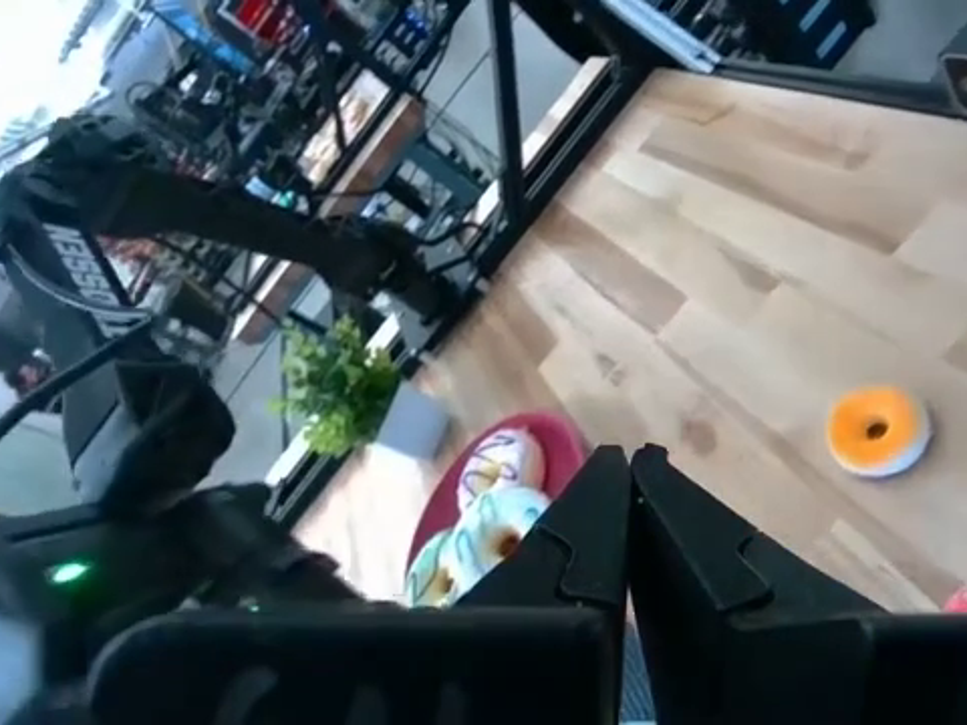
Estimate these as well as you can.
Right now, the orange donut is 26.3 centimetres from the gripper tips.
